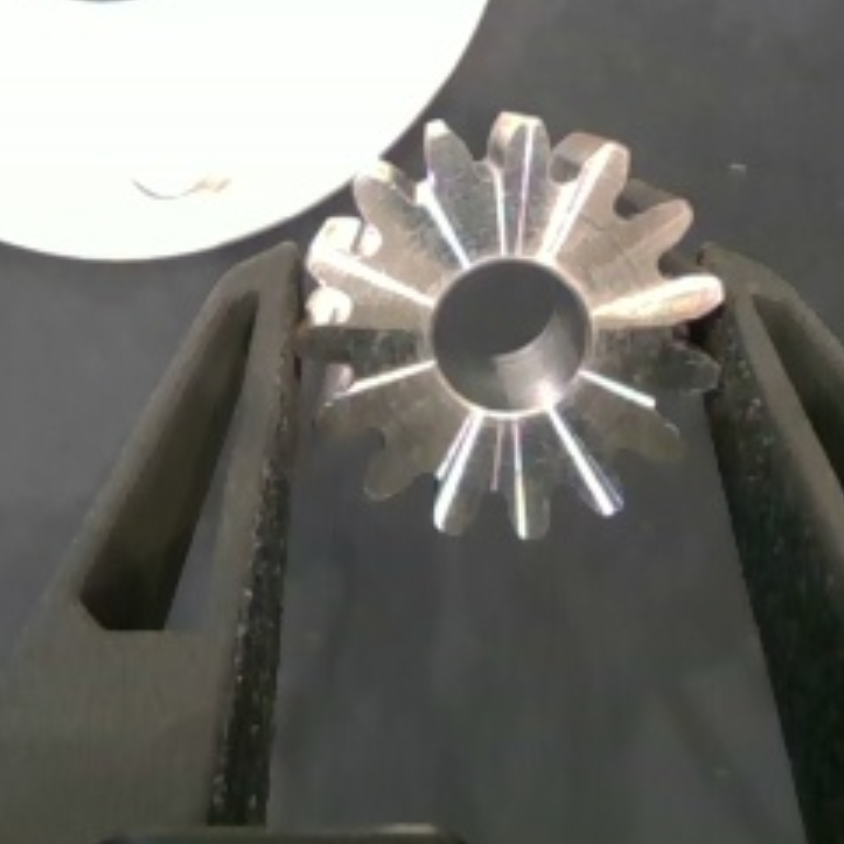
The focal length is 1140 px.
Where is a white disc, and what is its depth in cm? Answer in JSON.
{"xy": [113, 127], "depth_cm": 20.2}
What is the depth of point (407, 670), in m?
0.218
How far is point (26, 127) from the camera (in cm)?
20.3
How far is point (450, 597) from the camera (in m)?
0.216
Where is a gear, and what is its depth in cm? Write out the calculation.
Pixel: (509, 418)
Edge pixels: (504, 498), (522, 116)
Span in pixels = sqrt((522 - 504)^2 + (498 - 116)^2) = 382 px
Physical span: about 3.8 cm
Distance from the camera = focal length * physical span / span in pixels = 1140 * 3.8 / 382 = 11.3 cm
